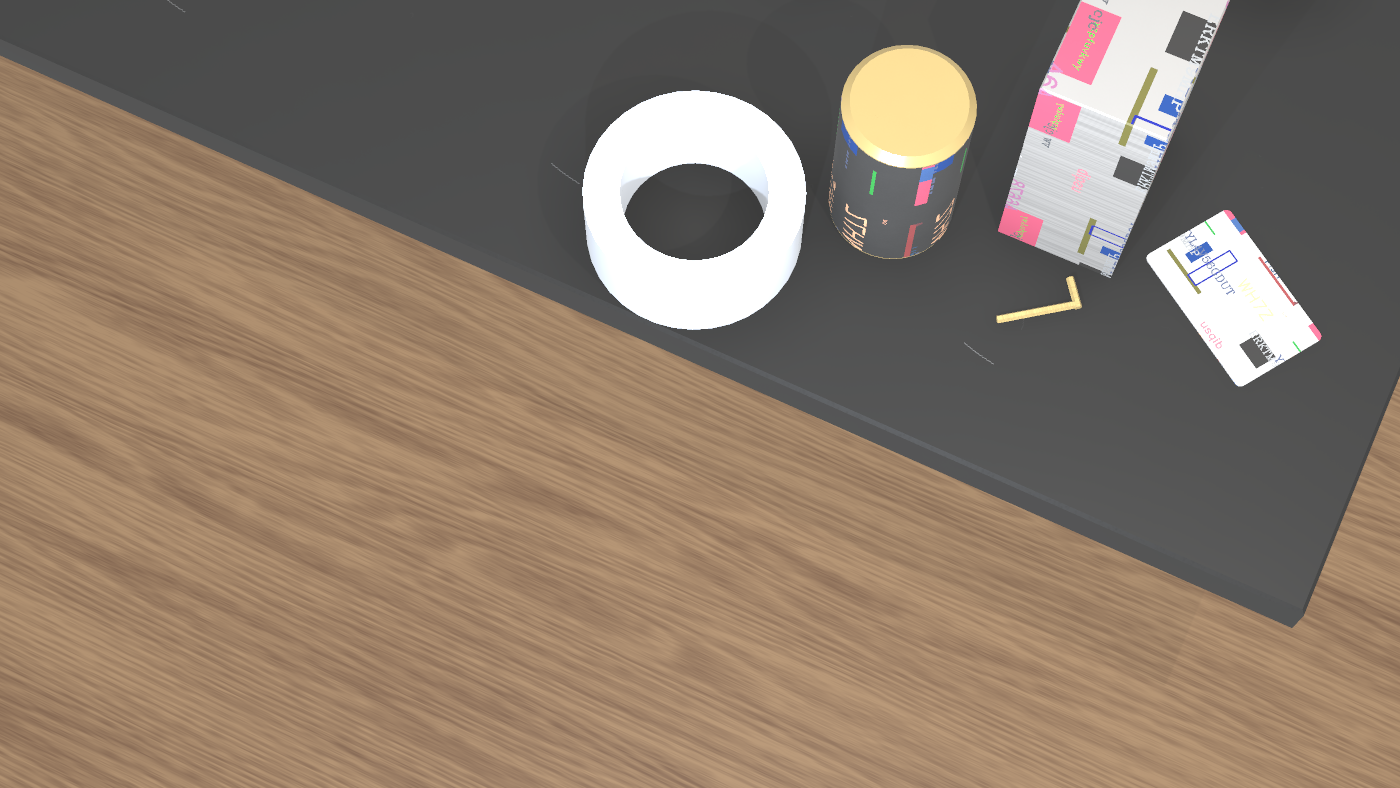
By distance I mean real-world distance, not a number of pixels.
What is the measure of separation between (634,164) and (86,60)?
0.31 metres

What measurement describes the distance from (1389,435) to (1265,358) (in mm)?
799

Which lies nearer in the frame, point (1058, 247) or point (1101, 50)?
point (1101, 50)

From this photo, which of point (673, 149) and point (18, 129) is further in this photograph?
point (18, 129)

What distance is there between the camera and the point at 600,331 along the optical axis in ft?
6.77

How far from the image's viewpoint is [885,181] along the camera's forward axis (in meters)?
1.21

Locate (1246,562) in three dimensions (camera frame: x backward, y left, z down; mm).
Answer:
(-1249, -275, 85)

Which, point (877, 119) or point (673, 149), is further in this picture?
point (673, 149)

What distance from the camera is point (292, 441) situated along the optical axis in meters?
2.03

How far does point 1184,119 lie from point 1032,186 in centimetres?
13.5

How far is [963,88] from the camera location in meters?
1.20

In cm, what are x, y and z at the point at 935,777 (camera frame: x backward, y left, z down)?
(-193.9, -18.4, 30.0)

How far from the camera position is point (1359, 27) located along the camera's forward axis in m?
1.35

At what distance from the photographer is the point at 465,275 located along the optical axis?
207.9cm

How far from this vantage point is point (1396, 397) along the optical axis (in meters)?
2.05

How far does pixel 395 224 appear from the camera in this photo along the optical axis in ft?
4.36

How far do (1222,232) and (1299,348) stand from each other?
7.4cm
